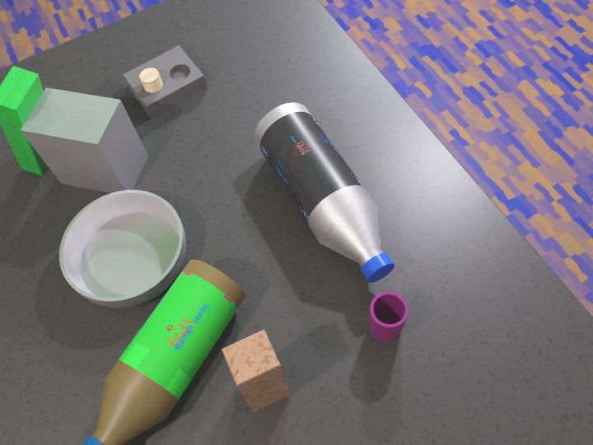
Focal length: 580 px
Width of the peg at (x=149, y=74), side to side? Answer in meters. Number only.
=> 0.023
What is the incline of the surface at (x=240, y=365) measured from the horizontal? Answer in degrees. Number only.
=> 0
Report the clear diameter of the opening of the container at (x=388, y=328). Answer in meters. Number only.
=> 0.029
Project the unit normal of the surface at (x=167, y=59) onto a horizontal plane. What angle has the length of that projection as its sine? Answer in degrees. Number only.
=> 0
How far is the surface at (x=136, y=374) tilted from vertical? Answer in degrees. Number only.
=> 88
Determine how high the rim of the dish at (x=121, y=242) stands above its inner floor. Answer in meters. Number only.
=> 0.032
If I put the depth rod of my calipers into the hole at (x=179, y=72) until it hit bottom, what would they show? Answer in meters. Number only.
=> 0.009
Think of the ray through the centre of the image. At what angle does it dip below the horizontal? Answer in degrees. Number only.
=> 60
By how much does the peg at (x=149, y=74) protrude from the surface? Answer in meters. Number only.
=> 0.018
